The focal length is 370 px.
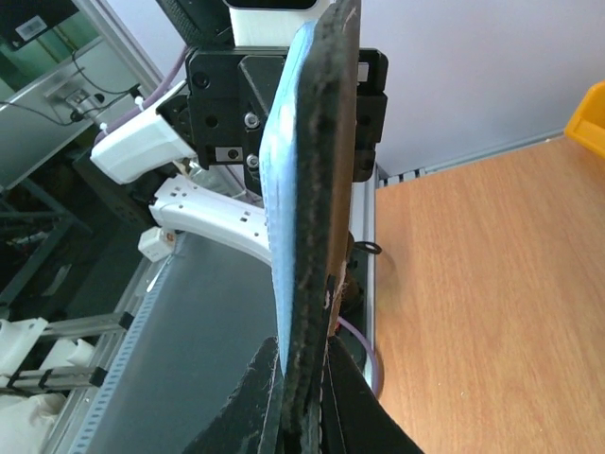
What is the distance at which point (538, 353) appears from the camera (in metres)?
0.378

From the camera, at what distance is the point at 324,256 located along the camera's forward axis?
0.062m

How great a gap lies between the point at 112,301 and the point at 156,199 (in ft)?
7.494

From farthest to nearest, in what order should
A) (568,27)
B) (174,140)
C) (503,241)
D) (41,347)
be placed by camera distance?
(41,347) > (568,27) > (503,241) > (174,140)

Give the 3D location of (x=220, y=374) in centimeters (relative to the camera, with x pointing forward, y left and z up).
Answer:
(55.3, 11.8, -22.4)

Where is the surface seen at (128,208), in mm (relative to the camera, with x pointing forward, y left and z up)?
(472, 219, 20)

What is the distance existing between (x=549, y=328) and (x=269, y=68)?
0.401 m

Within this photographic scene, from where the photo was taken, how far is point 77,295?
2.737m

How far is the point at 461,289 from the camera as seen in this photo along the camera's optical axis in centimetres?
46.5

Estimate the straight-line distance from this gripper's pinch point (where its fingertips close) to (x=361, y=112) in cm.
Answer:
14.6

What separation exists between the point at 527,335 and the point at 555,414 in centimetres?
7.9

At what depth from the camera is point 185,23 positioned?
23.6 centimetres

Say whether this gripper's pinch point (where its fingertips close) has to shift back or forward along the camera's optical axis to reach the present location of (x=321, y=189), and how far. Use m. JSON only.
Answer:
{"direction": "back", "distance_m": 0.037}

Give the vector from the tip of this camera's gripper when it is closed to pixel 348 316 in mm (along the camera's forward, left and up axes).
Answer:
(411, -65, -91)

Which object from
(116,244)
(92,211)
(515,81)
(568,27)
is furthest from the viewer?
(92,211)

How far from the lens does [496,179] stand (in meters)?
0.557

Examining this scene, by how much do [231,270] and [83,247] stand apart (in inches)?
122.85

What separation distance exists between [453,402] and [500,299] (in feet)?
0.435

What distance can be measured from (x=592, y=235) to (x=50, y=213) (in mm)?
3782

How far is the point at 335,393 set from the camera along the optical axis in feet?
0.210

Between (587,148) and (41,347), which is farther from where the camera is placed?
(41,347)

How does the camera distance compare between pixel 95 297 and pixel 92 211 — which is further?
pixel 92 211

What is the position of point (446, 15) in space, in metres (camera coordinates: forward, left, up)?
(0.526, -0.210, 0.298)

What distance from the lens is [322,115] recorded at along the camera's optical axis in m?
0.055

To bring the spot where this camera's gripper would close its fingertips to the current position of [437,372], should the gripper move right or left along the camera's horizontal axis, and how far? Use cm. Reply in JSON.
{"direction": "right", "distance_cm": 15.3}

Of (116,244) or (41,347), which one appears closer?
(41,347)

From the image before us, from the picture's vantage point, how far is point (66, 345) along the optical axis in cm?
79.2
